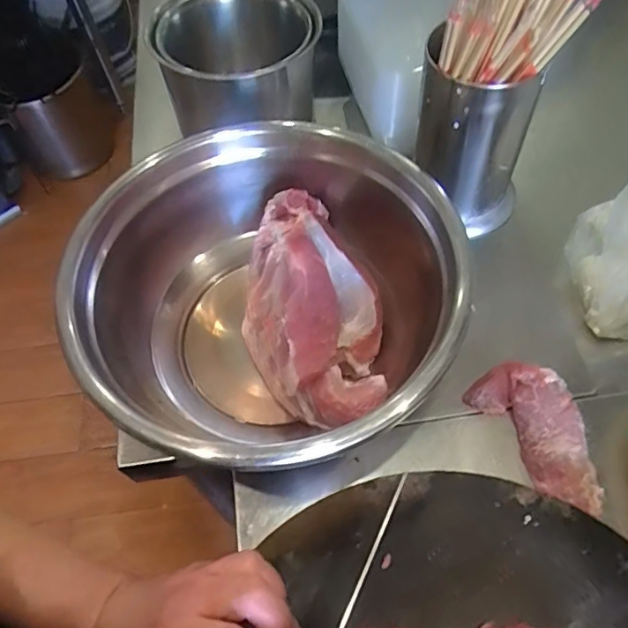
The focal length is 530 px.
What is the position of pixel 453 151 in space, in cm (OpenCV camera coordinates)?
(12.7, -14.8, 48.2)

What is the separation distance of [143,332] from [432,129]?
0.327m

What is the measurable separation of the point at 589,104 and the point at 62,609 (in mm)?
1604

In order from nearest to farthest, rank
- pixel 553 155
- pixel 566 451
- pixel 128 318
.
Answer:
1. pixel 566 451
2. pixel 128 318
3. pixel 553 155

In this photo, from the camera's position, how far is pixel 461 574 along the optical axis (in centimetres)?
33.3

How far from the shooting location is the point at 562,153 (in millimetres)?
1537

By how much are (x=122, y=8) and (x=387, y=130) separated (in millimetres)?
1522

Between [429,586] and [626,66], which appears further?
[626,66]

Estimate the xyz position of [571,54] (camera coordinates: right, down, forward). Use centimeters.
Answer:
(62.1, -62.5, 127.7)

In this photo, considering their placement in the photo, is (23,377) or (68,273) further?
(23,377)

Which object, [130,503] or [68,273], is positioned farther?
[130,503]

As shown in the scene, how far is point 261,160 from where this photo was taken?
0.454 metres

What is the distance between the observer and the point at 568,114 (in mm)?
1445

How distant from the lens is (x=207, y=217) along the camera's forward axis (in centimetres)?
48.0

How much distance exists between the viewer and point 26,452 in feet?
3.873

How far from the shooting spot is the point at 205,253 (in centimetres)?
49.6

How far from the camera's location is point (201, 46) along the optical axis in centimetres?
65.2

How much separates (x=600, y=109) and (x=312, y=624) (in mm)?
1551

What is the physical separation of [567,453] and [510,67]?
0.952 ft

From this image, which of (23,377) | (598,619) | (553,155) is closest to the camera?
(598,619)

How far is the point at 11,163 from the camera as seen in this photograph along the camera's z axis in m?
1.342

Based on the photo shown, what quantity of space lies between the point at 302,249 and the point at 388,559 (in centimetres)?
22.4

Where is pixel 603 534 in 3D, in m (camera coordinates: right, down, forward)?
(0.188, 0.142, 0.344)
